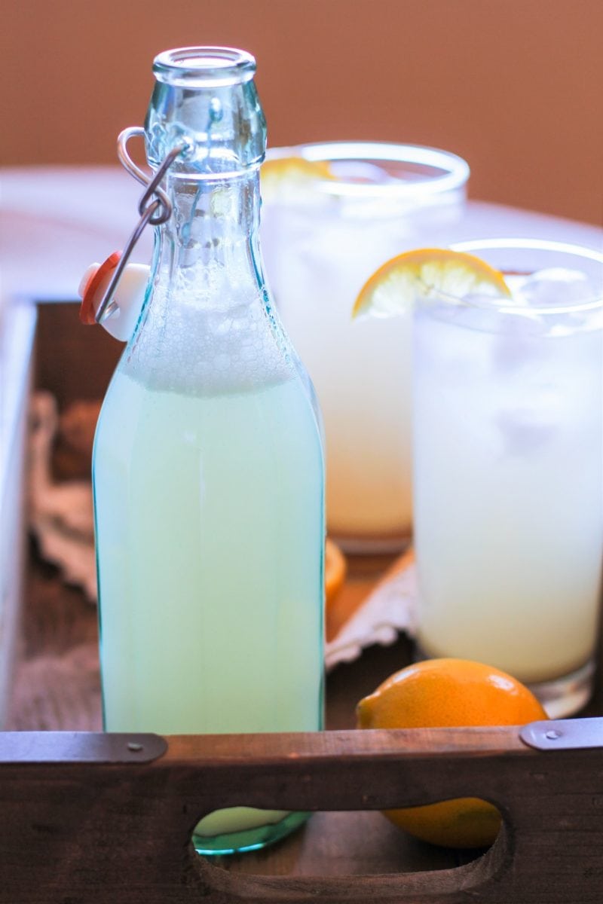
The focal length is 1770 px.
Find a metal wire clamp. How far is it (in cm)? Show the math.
Position in the image: (145, 209)
Edges: (101, 321), (143, 129)
Span in the image = √((143 - 101)² + (321 - 129)²) = 197 px
Real span ≈ 5.7 cm
Depth = focal length × real span / span in the image = 1770 × 5.7 / 197 = 51.2 cm
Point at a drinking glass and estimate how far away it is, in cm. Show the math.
Position in the image: (367, 348)
Edges: (359, 142), (359, 551)
Span in the image = 551 - 142 = 409 px
Real span ≈ 17.6 cm
Depth = focal length × real span / span in the image = 1770 × 17.6 / 409 = 76.2 cm
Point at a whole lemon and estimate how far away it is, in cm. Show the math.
Position in the image: (448, 708)
Edges: (448, 659), (450, 845)
Span in the image = √((450 - 448)² + (845 - 659)²) = 186 px
Real span ≈ 6.0 cm
Depth = focal length × real span / span in the image = 1770 × 6.0 / 186 = 57.1 cm
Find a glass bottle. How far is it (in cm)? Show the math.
Position in the image: (212, 460)
Edges: (202, 48), (218, 850)
Span in the image = √((218 - 202)² + (850 - 48)²) = 802 px
Real span ≈ 24.8 cm
Depth = focal length × real span / span in the image = 1770 × 24.8 / 802 = 54.7 cm
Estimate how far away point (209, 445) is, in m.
0.538
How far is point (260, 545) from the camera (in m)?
0.547
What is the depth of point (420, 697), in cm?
56.7
